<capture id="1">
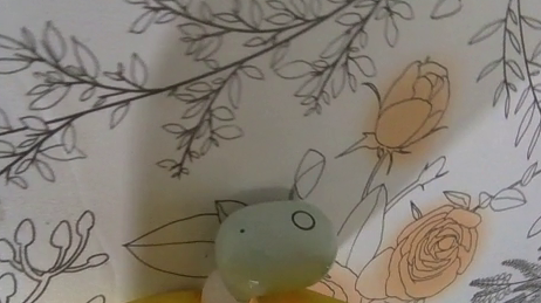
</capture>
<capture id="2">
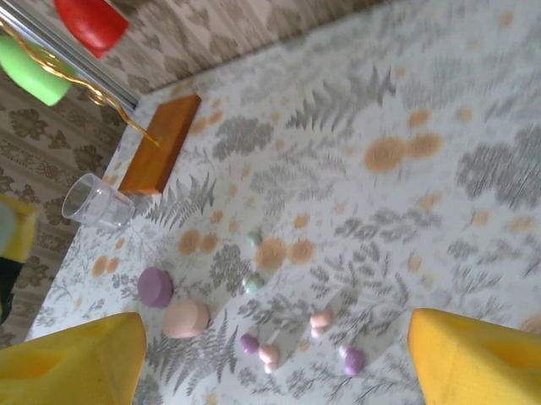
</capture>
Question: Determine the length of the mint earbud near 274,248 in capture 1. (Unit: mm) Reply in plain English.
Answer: Maybe 28 millimetres.

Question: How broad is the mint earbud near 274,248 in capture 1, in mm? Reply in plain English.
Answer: I'd put it at 16 millimetres.

